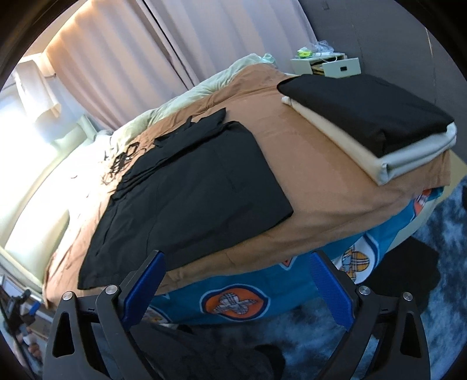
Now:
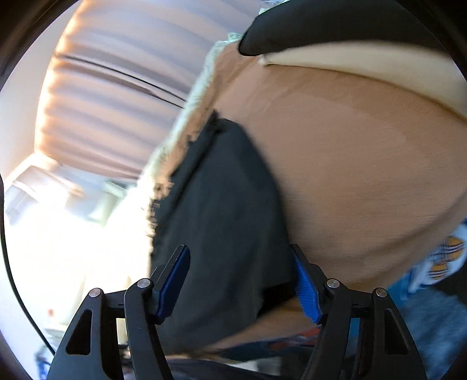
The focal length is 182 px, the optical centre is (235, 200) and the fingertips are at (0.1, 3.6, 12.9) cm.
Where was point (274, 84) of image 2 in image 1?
[286, 122]
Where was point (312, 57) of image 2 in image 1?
[320, 123]
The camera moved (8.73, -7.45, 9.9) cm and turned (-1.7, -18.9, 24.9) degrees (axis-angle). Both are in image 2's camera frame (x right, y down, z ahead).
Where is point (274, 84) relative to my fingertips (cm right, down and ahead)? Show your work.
Match in image 1: (286, 122)
Lens distortion: too large to triangulate
Depth ≈ 24.4 cm
Right of the camera ≈ 6.3 cm
Down from the camera ≈ -18.6 cm
From the fingertips = (right, down, depth) - fingertips = (6.3, -18.6, 24.4) - (0.1, 3.6, 12.9) = (6.2, -22.2, 11.5) cm
Between the fingers? no
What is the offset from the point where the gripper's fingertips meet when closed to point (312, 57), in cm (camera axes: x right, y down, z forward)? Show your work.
Match in image 1: (320, 123)
Lens distortion: too large to triangulate
Depth ≈ 14.7 cm
Right of the camera ≈ 9.0 cm
Down from the camera ≈ -16.6 cm
From the fingertips = (right, down, depth) - fingertips = (9.0, -16.6, 14.7) - (0.1, 3.6, 12.9) = (8.9, -20.2, 1.8) cm
Between the fingers? no
